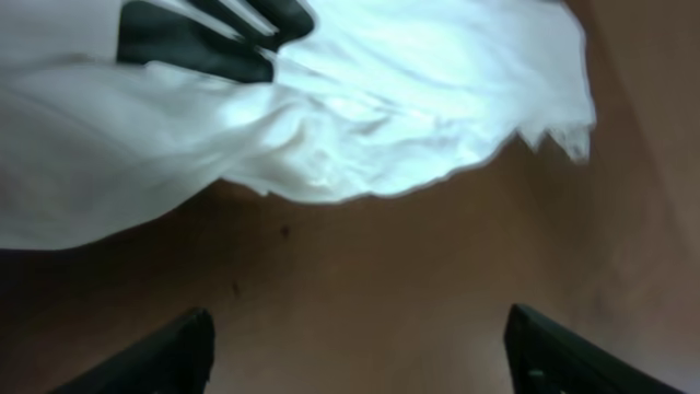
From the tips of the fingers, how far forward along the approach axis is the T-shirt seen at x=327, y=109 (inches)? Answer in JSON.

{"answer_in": 6.1}

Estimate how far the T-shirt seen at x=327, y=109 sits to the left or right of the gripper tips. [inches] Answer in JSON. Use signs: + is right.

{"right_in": -0.6}

